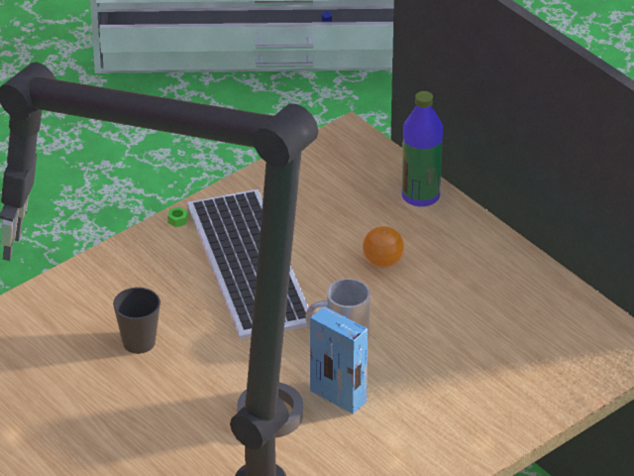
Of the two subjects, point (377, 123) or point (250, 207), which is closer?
point (250, 207)

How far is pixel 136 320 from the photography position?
448.0cm

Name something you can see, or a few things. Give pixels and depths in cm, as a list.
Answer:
- keyboard (237, 256): 470.7 cm
- bottle (422, 154): 475.1 cm

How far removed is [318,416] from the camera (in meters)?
4.434

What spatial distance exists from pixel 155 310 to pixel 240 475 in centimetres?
35.7

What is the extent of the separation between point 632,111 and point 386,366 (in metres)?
0.587

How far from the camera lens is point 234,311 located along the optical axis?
4.601m

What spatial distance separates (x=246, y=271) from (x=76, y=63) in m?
1.667

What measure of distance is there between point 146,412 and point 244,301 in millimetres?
293

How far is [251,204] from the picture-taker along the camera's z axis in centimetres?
480.6

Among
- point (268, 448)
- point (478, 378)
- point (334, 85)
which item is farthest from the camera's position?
point (334, 85)

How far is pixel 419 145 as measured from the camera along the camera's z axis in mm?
4739

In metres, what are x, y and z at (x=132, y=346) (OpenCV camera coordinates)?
(-0.305, 0.179, 4.532)

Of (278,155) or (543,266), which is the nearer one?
(278,155)

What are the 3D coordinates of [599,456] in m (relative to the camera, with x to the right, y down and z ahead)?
(0.524, 0.405, 5.081)

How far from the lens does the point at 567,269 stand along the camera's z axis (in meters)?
4.704

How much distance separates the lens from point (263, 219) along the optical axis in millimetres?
3890

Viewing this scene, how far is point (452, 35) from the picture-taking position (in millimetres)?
4868
